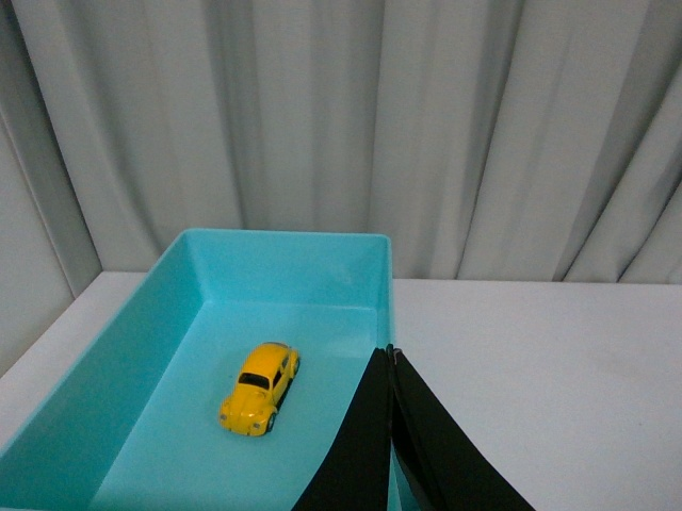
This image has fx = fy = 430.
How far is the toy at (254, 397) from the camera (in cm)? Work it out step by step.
Real span ≈ 9.0 cm
Opposite edges: (239, 432), (279, 342)
Span in pixels = √((279 - 239)² + (432 - 342)²) = 98 px
Depth = focal length · real span / span in pixels = 430 · 9.0 / 98 = 39.5 cm
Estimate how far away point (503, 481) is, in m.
0.063
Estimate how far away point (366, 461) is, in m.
0.065
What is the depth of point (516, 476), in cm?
35.7
